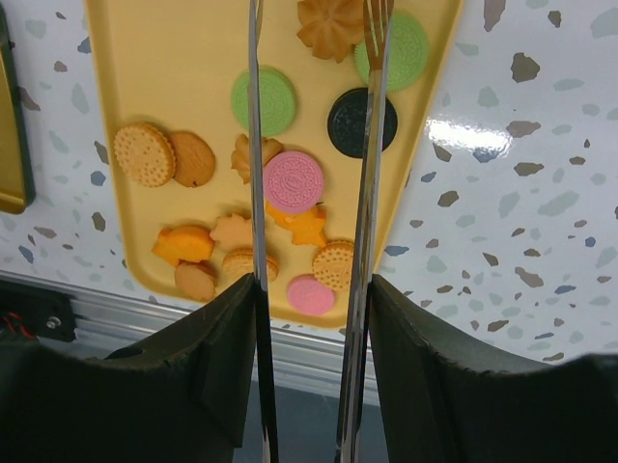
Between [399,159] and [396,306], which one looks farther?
[399,159]

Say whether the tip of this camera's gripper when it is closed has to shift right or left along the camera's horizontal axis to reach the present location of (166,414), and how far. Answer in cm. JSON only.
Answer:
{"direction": "left", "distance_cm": 2.2}

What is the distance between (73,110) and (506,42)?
30.1 cm

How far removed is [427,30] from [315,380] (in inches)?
13.97

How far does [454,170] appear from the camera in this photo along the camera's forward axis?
273 millimetres

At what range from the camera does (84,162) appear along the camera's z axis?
30.5cm

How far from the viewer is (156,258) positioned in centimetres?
35.0

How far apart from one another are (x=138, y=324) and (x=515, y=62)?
0.415 metres

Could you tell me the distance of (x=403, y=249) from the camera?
31.7 centimetres

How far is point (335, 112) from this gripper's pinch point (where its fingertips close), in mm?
140

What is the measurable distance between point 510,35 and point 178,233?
0.273 m

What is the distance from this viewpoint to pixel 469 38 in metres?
0.225

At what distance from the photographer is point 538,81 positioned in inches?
9.21

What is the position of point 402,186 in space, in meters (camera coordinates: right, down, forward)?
(0.060, -0.036, 0.268)

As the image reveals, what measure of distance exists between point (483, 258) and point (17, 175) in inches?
15.51

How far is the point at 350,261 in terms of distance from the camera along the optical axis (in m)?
0.312

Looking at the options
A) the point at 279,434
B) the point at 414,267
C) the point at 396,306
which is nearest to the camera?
the point at 396,306

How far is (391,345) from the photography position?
0.104 metres

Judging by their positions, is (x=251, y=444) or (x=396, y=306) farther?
(x=251, y=444)

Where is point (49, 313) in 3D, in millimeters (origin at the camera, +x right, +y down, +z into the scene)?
(-287, 82, 404)

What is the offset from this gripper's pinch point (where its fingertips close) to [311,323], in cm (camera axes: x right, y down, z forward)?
(-0.4, 6.4, 21.3)

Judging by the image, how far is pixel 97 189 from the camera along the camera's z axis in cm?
31.9

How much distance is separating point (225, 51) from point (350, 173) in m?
0.117

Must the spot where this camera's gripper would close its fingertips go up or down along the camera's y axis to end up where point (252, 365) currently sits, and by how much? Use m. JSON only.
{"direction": "down", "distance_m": 0.026}

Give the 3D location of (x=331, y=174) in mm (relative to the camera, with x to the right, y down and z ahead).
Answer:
(11, -47, 282)

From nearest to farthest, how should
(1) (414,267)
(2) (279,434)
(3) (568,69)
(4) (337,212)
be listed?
(3) (568,69), (4) (337,212), (1) (414,267), (2) (279,434)

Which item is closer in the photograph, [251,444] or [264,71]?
[264,71]
